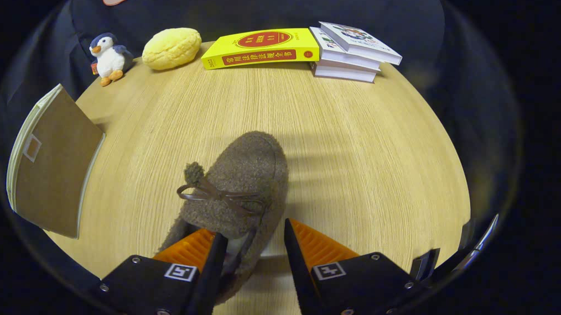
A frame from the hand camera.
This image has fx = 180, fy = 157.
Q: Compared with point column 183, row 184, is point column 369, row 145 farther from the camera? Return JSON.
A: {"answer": true}
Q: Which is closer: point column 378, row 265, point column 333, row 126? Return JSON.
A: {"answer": "point column 378, row 265"}
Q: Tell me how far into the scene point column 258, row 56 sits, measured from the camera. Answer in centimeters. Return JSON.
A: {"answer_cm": 31.7}
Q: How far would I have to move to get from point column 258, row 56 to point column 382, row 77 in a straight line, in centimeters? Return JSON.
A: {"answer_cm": 32.0}
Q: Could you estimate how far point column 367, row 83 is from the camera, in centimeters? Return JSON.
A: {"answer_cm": 34.8}
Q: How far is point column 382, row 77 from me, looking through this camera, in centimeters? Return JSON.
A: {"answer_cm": 37.6}
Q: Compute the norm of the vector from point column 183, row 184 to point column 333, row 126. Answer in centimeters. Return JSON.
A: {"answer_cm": 23.4}
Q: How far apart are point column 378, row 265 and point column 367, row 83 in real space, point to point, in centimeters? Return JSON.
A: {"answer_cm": 40.5}
